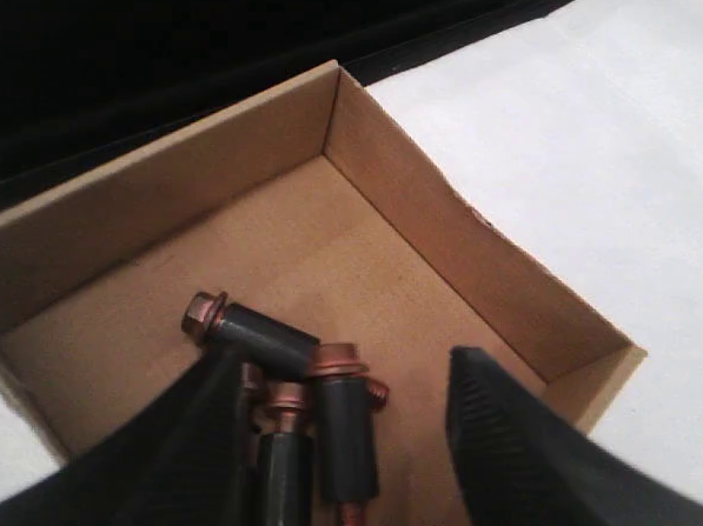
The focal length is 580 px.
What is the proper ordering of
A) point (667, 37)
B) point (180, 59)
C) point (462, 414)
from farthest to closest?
1. point (667, 37)
2. point (180, 59)
3. point (462, 414)

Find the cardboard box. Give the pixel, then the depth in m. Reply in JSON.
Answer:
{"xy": [459, 226], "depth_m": 0.213}

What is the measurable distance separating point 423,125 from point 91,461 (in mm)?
233

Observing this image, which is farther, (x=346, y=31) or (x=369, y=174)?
(x=346, y=31)

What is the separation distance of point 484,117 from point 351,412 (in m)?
0.176

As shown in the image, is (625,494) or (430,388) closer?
(625,494)

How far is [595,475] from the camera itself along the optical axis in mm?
75

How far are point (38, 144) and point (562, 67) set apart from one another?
0.270m

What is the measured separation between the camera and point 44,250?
0.565 feet

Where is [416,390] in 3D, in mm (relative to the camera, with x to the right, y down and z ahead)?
(23, 46, 213)

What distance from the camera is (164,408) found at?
0.090 m

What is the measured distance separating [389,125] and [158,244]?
9.6 cm

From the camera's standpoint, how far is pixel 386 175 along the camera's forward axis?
0.749 ft

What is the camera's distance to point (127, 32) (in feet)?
0.772

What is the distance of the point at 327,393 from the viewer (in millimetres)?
185

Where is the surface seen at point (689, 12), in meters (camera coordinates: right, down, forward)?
(0.228, -0.170, 0.392)

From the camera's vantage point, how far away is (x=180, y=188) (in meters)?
0.199

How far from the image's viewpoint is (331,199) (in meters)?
0.244
